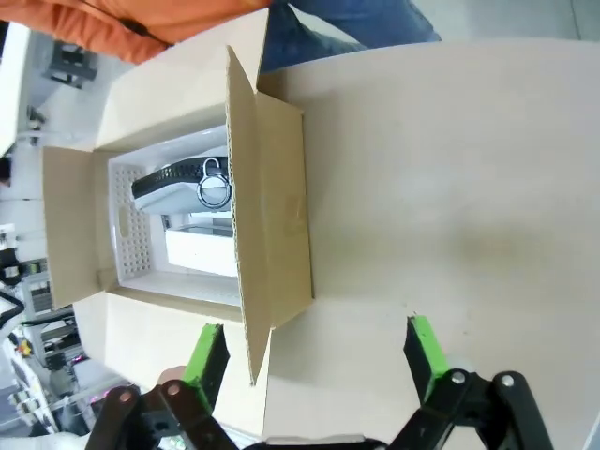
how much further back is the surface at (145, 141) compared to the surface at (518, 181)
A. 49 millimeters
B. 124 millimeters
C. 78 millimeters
B
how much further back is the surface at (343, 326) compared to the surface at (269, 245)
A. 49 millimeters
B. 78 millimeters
B
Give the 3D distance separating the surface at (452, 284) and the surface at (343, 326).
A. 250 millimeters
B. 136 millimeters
B
